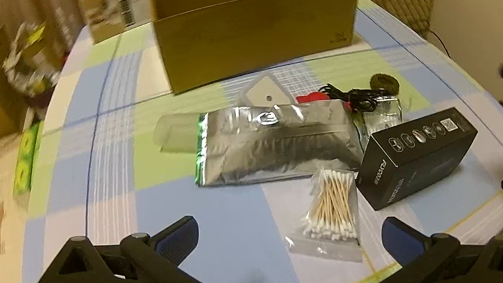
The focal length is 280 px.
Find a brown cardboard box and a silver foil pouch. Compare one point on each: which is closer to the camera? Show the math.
Brown cardboard box: at (232, 19), depth ≈ 35.3 cm
Silver foil pouch: at (244, 145), depth ≈ 29.1 cm
Compare the depths: 29.1 < 35.3
Closer to the camera: silver foil pouch
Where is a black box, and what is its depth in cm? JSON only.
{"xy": [407, 157], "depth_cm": 23.4}
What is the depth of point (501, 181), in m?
0.31
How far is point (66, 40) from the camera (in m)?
1.16
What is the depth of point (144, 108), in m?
0.39
